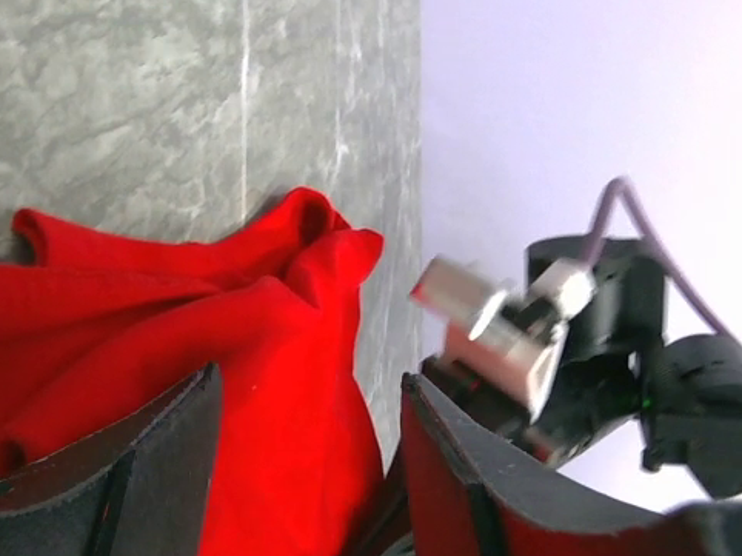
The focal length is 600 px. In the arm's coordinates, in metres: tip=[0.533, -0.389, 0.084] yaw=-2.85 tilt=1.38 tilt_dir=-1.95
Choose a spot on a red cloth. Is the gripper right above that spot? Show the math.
Red cloth: at (22, 358)
Spot straight below the gripper: (104, 372)
Offset right in the picture ≈ -0.046 m
Offset up in the picture ≈ 0.009 m
Picture right, in the arm's axes = (cos(yaw), sin(yaw)) = (cos(-2.85), sin(-2.85)) = (-0.958, -0.287)
Picture up, in the arm's axes = (-sin(yaw), cos(yaw)) = (0.287, -0.958)
Move = offset right × picture right + offset up × picture up = -0.046 × (-0.958, -0.287) + 0.009 × (0.287, -0.958) = (0.047, 0.005) m
New position = tip + move = (0.533, -0.389) + (0.047, 0.005) = (0.580, -0.384) m
Length of the move = √(0.047² + 0.005²) = 0.047 m
Lined up (within 0.02 m)? 0.047 ≥ 0.02, so no
